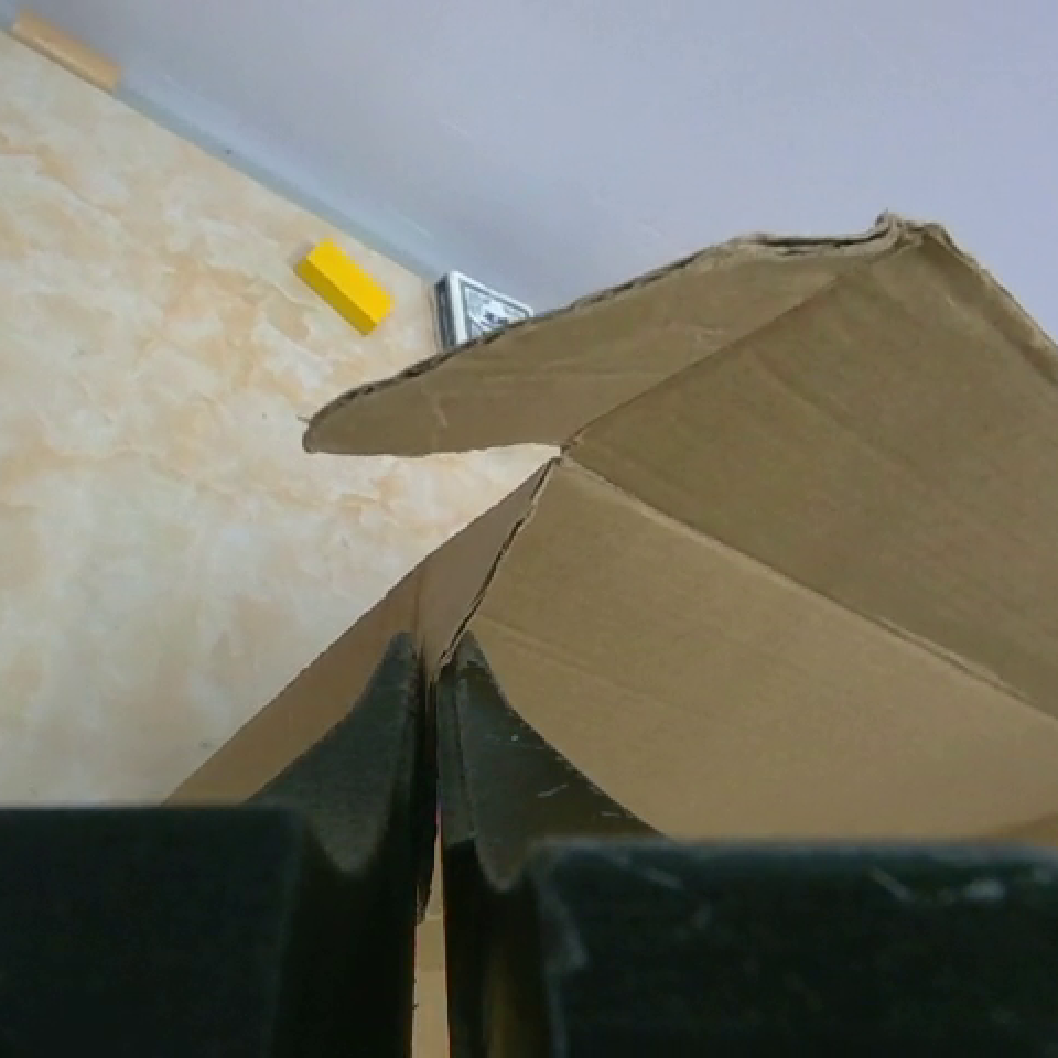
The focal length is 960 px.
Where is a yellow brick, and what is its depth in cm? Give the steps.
Pixel: (333, 274)
Endpoints: (310, 251), (380, 321)
Size in the image = sqrt((380 - 310)^2 + (321 - 251)^2) = 99 px
Physical size: about 5.0 cm
Distance from the camera = focal length * physical size / size in the image = 960 * 5.0 / 99 = 48.5 cm
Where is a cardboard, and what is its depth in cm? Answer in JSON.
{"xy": [865, 605], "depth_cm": 17.9}
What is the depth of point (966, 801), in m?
0.26
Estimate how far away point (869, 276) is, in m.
0.11
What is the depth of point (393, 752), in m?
0.10
